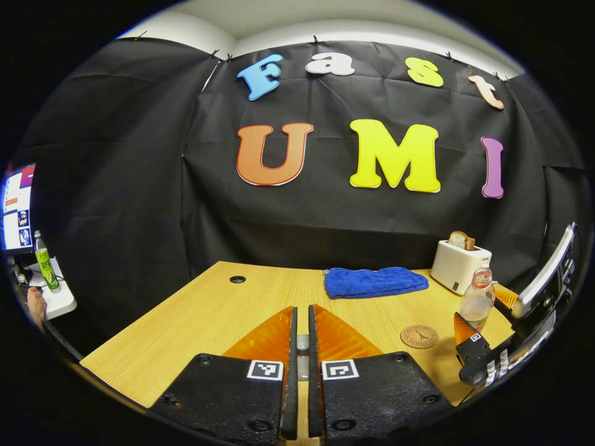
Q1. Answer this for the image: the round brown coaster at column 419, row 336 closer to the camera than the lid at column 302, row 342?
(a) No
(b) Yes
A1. (a) No

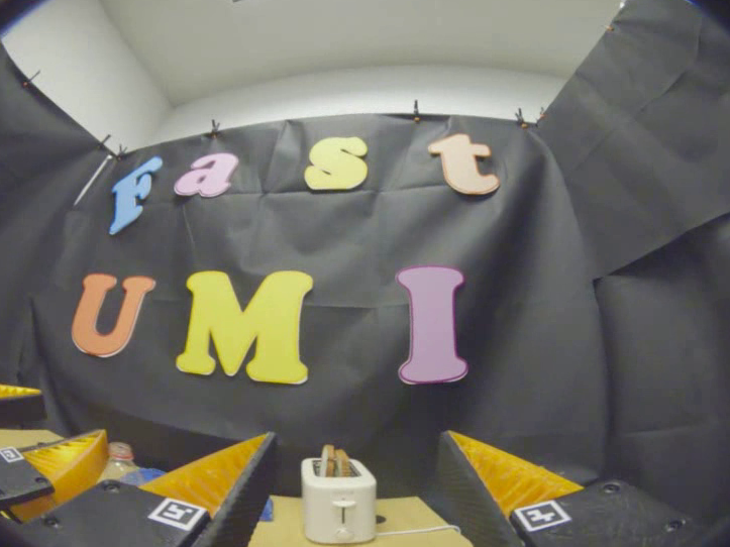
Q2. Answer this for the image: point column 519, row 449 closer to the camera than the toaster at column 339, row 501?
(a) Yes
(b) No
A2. (b) No

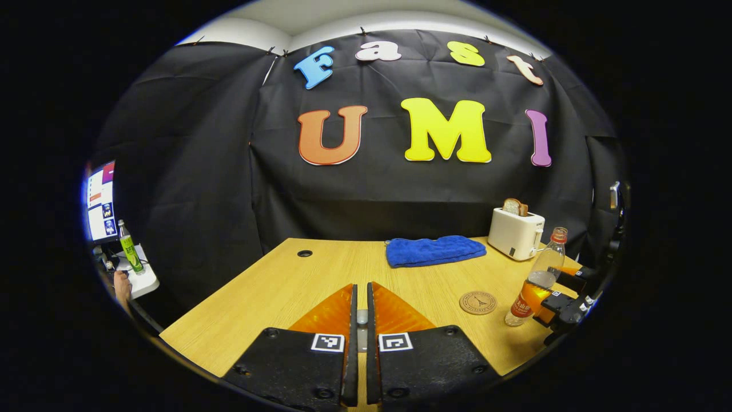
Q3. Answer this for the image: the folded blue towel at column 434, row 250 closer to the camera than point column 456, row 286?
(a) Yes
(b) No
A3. (b) No

